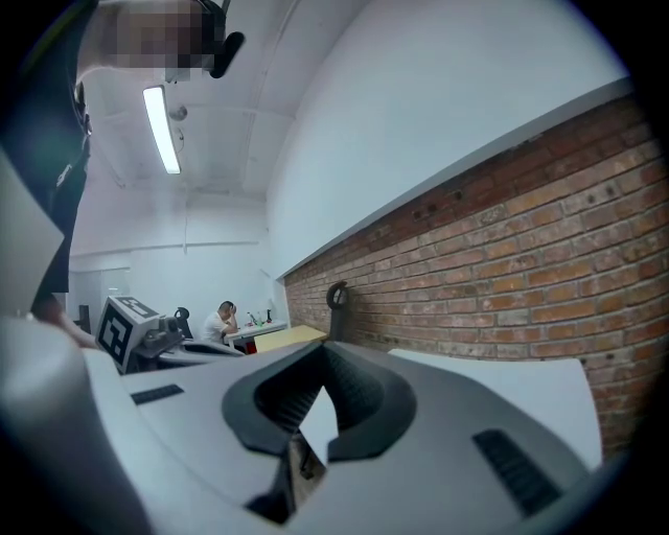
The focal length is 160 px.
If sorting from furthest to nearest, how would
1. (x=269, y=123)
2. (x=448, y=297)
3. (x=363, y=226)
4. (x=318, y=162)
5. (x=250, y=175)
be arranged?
(x=250, y=175)
(x=269, y=123)
(x=318, y=162)
(x=363, y=226)
(x=448, y=297)

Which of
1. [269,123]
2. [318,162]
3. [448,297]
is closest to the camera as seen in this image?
[448,297]

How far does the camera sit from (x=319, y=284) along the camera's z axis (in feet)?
4.800

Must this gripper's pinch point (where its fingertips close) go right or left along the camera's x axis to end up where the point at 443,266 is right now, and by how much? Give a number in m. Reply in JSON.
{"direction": "right", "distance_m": 0.453}

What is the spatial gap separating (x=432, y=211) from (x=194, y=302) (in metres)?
2.744

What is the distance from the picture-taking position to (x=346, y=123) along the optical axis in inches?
29.53

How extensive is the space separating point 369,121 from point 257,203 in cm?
256.9

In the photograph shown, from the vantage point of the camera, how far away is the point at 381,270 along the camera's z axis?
2.763ft

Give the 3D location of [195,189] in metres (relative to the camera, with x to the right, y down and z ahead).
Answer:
(-2.309, -1.298, 2.033)

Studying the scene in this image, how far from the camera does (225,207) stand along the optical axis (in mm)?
2285

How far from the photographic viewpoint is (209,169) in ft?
5.870

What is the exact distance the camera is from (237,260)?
2.253 m

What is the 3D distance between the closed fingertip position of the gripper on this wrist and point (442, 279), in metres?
0.642

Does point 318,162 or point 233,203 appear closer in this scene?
point 318,162

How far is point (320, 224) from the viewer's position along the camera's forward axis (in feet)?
3.556

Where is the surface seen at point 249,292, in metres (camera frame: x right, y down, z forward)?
(-1.269, 0.399, 2.247)

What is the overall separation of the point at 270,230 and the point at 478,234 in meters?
2.560

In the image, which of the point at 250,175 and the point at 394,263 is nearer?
the point at 394,263

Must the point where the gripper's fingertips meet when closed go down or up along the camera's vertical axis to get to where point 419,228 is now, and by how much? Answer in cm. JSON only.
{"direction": "up", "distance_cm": 21.9}

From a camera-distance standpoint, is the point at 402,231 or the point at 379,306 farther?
the point at 379,306

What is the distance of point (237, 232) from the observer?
2.335 meters

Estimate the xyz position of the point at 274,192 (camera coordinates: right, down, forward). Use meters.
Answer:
(-0.860, -1.091, 2.155)

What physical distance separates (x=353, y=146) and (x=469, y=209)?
64.4 centimetres

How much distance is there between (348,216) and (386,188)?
26.4 centimetres

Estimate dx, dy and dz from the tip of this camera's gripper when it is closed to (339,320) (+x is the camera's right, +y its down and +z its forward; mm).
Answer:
(51, 293, 870)

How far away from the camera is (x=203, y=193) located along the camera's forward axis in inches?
82.95

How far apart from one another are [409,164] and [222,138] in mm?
2229
